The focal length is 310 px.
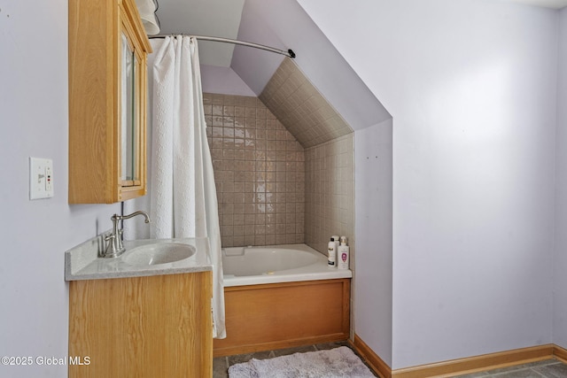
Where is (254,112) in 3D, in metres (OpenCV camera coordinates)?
(-0.30, -0.79, 3.24)

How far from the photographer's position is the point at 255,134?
10.6ft

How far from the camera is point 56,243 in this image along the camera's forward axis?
1.04 metres

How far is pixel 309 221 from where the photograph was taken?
3262 mm

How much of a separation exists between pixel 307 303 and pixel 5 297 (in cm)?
183

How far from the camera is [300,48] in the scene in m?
2.03

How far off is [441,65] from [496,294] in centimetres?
149

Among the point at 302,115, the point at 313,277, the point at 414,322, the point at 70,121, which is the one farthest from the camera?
the point at 302,115

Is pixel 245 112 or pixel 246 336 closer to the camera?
pixel 246 336

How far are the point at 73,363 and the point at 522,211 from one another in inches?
101

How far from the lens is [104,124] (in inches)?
44.1

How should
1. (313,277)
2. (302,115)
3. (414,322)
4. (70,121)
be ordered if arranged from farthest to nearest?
(302,115), (313,277), (414,322), (70,121)

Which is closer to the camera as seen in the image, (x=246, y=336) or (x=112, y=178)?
(x=112, y=178)

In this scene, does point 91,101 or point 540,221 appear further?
point 540,221

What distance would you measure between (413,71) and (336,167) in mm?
991

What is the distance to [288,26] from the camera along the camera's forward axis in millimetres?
1954

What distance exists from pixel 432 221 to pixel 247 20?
1870mm

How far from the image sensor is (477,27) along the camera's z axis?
6.46 feet

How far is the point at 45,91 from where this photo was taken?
951 millimetres

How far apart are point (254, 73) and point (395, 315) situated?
7.43 ft

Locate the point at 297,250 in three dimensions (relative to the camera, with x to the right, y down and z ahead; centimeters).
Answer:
(13, 60, 308)

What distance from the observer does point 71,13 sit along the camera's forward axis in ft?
3.65

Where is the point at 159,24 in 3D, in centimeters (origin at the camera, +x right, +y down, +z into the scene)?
(-86, -114, 217)
